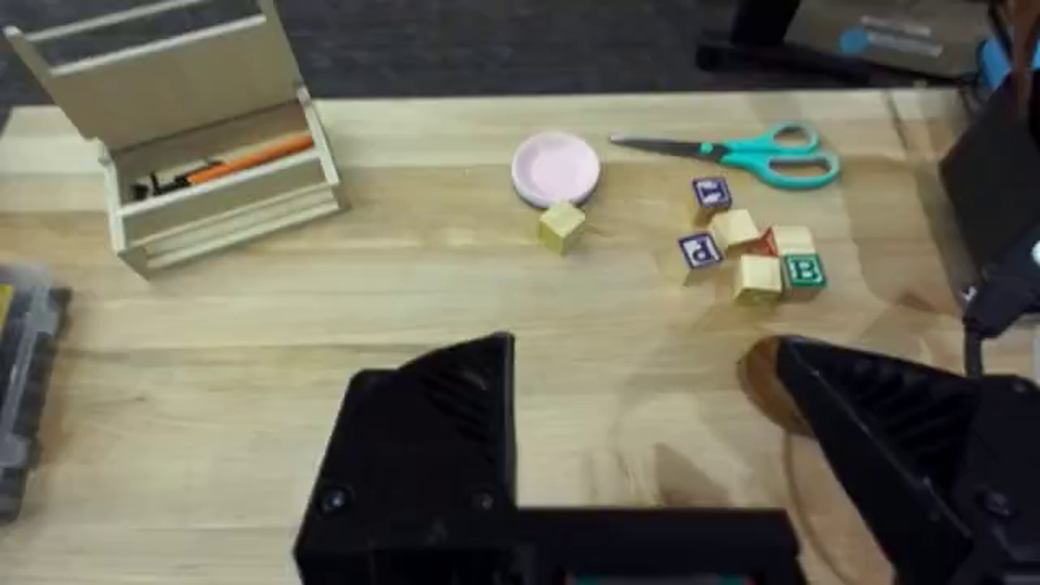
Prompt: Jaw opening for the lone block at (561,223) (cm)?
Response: 3.6

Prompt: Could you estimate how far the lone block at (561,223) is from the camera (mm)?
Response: 499

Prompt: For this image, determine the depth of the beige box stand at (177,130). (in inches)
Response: 21.1

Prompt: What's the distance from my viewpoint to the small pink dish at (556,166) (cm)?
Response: 55.9

